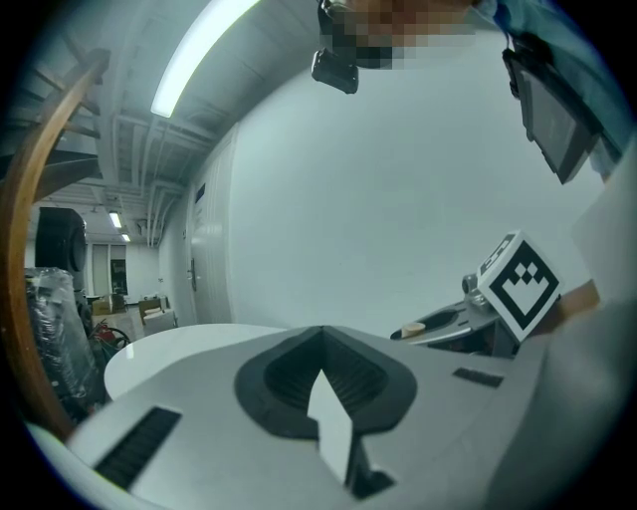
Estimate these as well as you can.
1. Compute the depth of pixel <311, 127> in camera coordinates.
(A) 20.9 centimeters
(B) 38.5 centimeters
(B) 38.5 centimeters
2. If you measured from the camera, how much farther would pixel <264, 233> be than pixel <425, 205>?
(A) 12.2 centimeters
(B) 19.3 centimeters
(B) 19.3 centimeters
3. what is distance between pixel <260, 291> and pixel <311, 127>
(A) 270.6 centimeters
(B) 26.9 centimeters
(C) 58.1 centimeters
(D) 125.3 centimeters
(C) 58.1 centimeters
